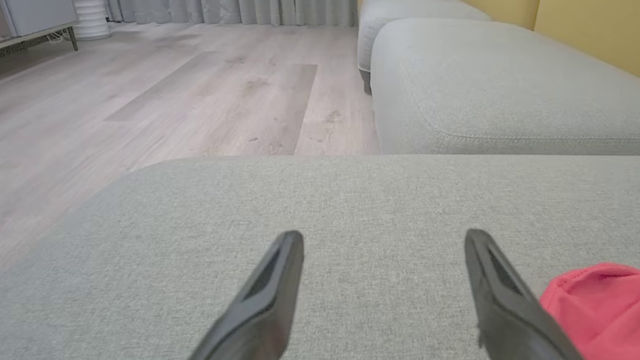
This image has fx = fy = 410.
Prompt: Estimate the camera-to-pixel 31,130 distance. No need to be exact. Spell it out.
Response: five feet

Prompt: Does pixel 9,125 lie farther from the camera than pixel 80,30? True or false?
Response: false

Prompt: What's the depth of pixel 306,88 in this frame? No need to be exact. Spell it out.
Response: six feet

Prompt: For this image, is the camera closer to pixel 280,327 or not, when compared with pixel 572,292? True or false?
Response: true

